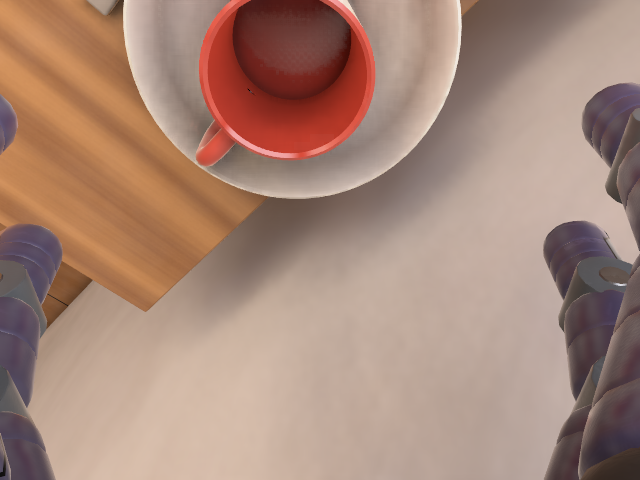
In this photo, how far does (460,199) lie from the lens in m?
0.340

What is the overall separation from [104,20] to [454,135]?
0.260 metres

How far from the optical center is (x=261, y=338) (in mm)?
433

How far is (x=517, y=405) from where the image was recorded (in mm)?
217

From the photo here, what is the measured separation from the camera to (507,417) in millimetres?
217

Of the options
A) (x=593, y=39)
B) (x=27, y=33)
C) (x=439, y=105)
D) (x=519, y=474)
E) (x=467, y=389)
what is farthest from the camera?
(x=593, y=39)

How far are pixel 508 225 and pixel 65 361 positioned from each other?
3.187 ft

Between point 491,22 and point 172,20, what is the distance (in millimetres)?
319

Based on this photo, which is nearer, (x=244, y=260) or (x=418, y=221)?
(x=418, y=221)

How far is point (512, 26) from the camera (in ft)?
1.442

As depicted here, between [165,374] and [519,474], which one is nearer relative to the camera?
[519,474]

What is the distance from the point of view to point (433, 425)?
9.59 inches

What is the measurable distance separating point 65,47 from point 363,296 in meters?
0.253

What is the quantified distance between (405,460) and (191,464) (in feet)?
0.708

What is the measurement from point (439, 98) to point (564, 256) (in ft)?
0.529

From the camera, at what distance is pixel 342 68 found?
1.038 feet

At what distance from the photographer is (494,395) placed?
0.750 ft

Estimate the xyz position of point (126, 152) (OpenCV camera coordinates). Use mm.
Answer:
(-138, -62, 359)

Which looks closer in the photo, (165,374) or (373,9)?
(373,9)

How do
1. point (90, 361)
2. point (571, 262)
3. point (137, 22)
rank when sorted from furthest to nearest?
point (90, 361) → point (137, 22) → point (571, 262)

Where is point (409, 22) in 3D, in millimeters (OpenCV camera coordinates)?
(53, -128, 297)

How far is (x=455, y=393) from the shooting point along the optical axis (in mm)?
246

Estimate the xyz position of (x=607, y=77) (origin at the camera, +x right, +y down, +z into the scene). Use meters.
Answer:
(0.174, -0.098, 0.304)
